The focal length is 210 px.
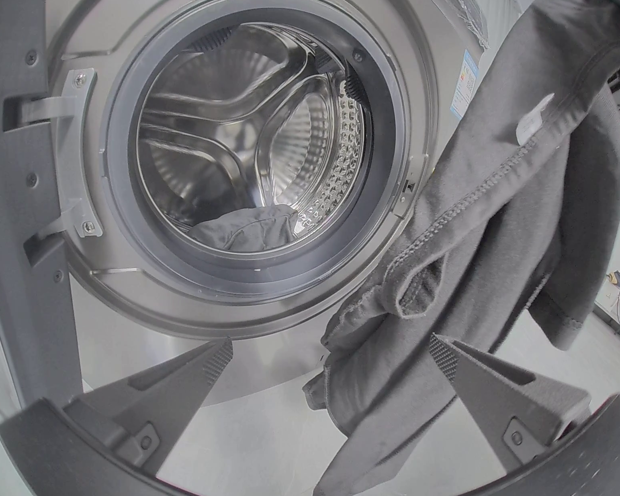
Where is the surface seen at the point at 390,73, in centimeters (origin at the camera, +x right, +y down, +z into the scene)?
(8.3, -18.7, 16.9)

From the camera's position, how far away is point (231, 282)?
23.0 centimetres

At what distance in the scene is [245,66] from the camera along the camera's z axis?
324 mm

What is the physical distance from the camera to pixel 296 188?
0.533m

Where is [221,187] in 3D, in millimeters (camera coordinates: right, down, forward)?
(-202, -134, 443)

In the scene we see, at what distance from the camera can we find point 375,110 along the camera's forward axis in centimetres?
22.9

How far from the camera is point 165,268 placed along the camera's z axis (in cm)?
17.7

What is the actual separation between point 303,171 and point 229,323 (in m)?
0.405

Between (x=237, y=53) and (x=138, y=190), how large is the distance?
36.5 centimetres

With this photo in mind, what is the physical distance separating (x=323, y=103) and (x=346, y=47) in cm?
31.7

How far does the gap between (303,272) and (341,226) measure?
0.328 feet

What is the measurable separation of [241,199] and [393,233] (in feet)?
1.126

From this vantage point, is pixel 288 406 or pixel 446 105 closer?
pixel 446 105

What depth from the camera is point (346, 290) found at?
347 mm

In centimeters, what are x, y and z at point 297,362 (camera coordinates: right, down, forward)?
(-2.6, 22.8, 38.8)

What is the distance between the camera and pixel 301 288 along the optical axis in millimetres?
282

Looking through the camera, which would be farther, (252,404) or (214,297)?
(252,404)

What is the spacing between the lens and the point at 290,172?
50.7 centimetres

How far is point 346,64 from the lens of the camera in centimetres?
19.9

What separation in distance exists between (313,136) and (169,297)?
18.32 inches

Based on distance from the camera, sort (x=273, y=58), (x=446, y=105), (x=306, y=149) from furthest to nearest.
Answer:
(x=306, y=149) → (x=273, y=58) → (x=446, y=105)

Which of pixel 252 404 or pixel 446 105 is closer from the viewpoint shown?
pixel 446 105

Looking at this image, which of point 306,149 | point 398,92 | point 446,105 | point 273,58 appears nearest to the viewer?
point 398,92
